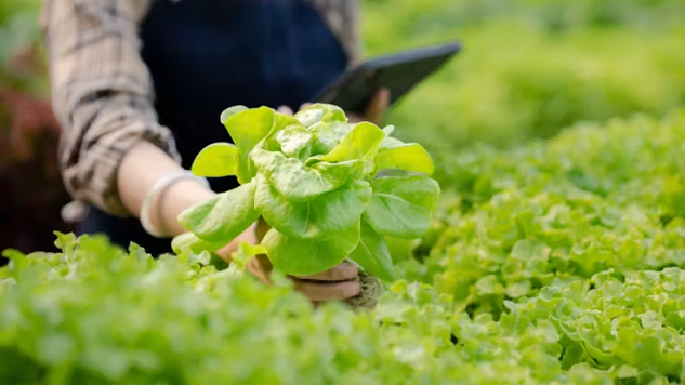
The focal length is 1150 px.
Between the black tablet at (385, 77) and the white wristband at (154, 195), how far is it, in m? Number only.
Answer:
0.374
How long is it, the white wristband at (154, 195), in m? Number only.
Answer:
0.069
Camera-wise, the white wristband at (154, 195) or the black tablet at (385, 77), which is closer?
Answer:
white wristband
